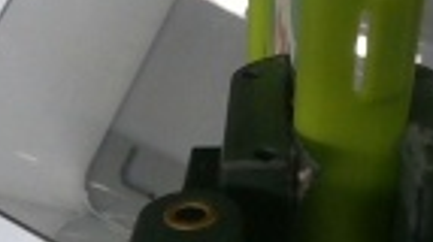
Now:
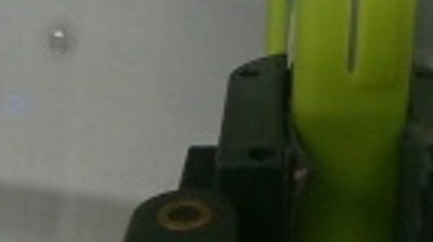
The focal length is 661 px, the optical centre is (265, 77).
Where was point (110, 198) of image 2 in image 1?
hidden
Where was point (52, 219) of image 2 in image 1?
hidden
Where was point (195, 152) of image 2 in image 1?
on the gripper
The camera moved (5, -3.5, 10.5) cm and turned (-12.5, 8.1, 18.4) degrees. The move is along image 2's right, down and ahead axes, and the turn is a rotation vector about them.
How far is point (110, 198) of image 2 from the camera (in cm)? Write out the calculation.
In image 1: hidden, so can't triangulate
Depth by eye ≈ 18.5 cm
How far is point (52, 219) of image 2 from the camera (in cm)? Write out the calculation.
In image 1: hidden, so can't triangulate
Depth by eye ≈ 18.8 cm
